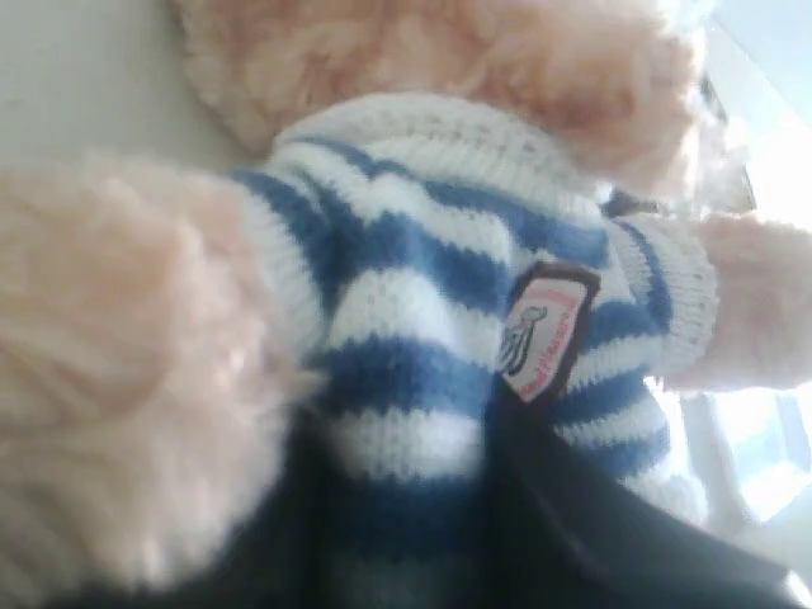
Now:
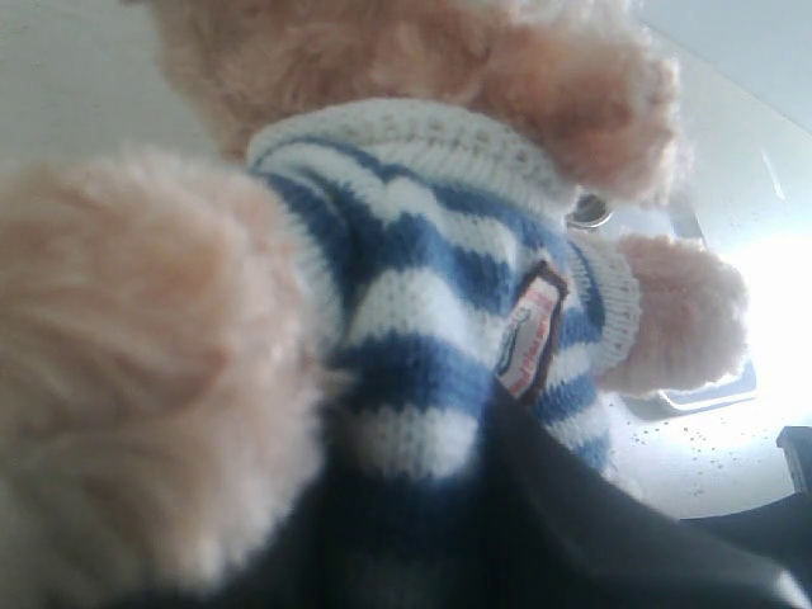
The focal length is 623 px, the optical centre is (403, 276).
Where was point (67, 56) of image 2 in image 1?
[59, 69]
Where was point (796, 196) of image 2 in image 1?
out of view
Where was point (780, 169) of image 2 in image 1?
out of view
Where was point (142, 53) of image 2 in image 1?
[182, 62]
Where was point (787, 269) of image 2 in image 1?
out of view
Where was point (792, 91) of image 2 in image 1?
out of view
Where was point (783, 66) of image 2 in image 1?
out of view
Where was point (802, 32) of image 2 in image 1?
out of view
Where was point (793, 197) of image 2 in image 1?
out of view
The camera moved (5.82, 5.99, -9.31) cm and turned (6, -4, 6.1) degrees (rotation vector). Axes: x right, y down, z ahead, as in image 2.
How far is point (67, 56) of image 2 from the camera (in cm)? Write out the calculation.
Match in image 1: (59, 69)
Lens distortion: small
Without the rotation = (59, 69) rotated by (-6, 4, -6.1) degrees = (106, 178)
Disparity in y = 178 - 56 = 122 px
Pixels from centre = 178 - 276 = -98 px
Depth = (focal length × move down - pixels from centre × move ahead) / disparity = (623 × 5.99 - (-98) × (-9.31)) / 122 = (3731.77 - 912.38) / 122 = 2819.39 / 122 = 23.1 cm
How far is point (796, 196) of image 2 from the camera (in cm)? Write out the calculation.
Match in image 1: out of view, so can't triangulate
Depth ≈ 89.8 cm
